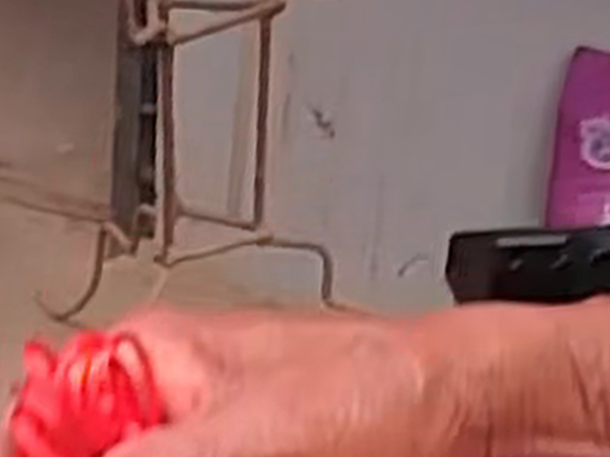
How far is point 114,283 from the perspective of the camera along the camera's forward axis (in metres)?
1.315

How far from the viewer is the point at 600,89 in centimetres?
119.9

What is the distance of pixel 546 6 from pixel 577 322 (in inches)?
30.60

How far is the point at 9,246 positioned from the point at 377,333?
118.5cm

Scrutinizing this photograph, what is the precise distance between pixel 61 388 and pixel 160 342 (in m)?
0.036

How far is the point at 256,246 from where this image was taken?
3.523ft

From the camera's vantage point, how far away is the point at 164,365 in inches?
12.52

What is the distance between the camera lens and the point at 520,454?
1.158 ft

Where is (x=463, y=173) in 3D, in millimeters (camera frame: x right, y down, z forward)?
(138, -50, 1212)

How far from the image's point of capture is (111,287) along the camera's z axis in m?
1.314

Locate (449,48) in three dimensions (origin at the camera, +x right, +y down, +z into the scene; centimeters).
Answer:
(11.6, -14.6, 110.7)

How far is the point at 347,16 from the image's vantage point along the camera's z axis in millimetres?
1067

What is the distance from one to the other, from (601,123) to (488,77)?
12.6 centimetres

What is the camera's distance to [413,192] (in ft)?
4.039

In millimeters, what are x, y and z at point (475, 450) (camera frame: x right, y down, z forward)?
(41, 54, 341)

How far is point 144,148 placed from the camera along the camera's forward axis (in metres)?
1.366

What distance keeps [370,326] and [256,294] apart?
41.52 inches

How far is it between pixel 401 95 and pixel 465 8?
98 millimetres
